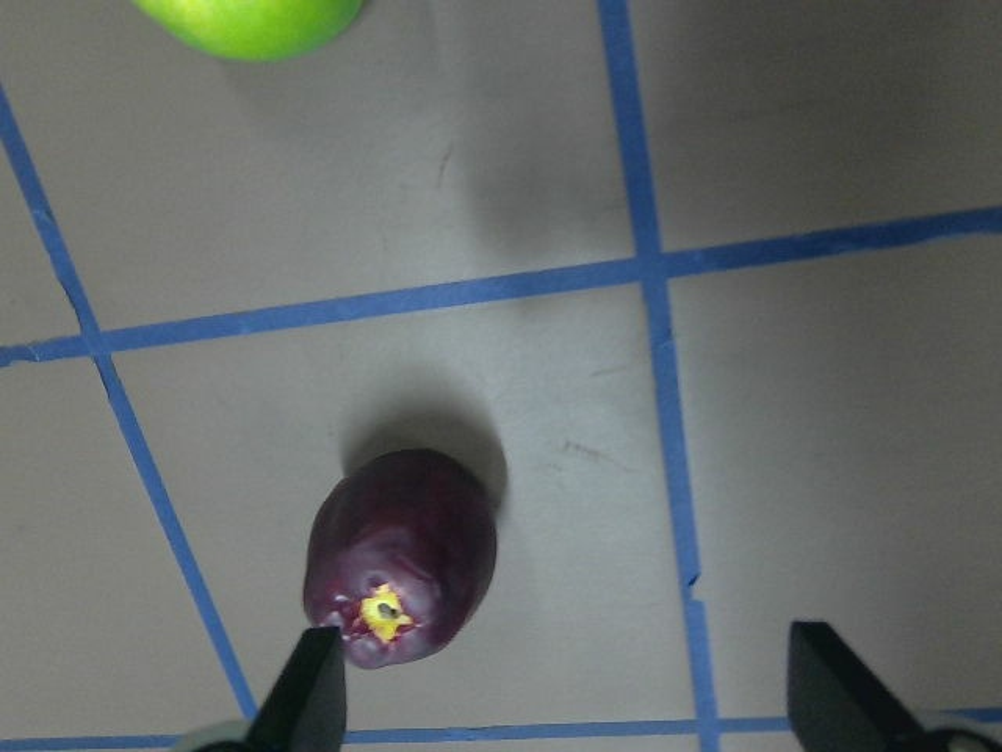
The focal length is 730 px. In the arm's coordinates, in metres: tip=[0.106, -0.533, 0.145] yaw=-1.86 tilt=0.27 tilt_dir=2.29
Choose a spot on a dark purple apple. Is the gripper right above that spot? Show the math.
Dark purple apple: pixel (401, 555)
Spot straight below the gripper: (588, 401)
Offset right in the image ≈ -0.061 m
Offset up in the image ≈ -0.033 m
Image right, in the arm's axes = (cos(yaw), sin(yaw)) = (cos(-1.86), sin(-1.86)) = (-0.285, -0.958)
Image up, in the arm's axes = (-sin(yaw), cos(yaw)) = (0.958, -0.285)
Move = offset right × image right + offset up × image up = -0.061 × (-0.285, -0.958) + (-0.033) × (0.958, -0.285) = (-0.014, 0.068) m
Goal = tip + move = (0.106, -0.533) + (-0.014, 0.068) = (0.092, -0.465) m
Distance to move = √((-0.014)² + 0.068²) = 0.069 m
Lined up (within 0.02 m)? 0.069 ≥ 0.02, so no
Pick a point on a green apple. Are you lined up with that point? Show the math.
Green apple: pixel (241, 30)
Spot straight below the gripper: (588, 401)
Offset right in the image ≈ -0.095 m
Offset up in the image ≈ 0.134 m
Image right, in the arm's axes = (cos(yaw), sin(yaw)) = (cos(-1.86), sin(-1.86)) = (-0.285, -0.958)
Image up, in the arm's axes = (-sin(yaw), cos(yaw)) = (0.958, -0.285)
Move = offset right × image right + offset up × image up = -0.095 × (-0.285, -0.958) + 0.134 × (0.958, -0.285) = (0.155, 0.053) m
Goal = tip + move = (0.106, -0.533) + (0.155, 0.053) = (0.261, -0.480) m
Distance to move = √(0.155² + 0.053²) = 0.164 m
Lined up (within 0.02 m)? 0.164 ≥ 0.02, so no
